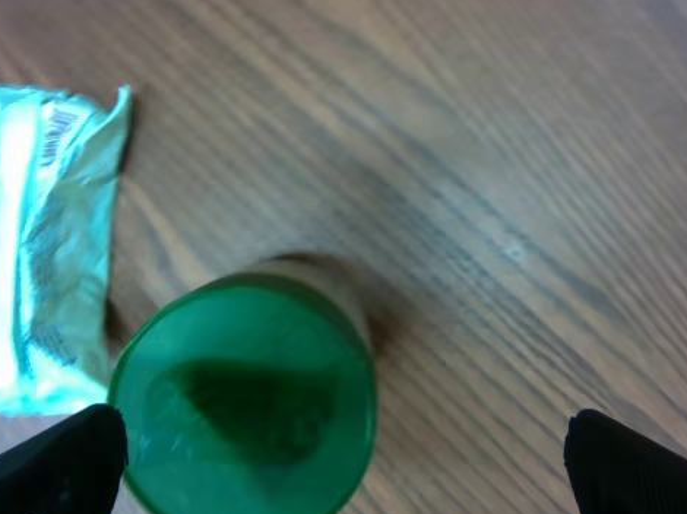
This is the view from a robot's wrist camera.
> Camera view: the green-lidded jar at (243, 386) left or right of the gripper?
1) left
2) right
1
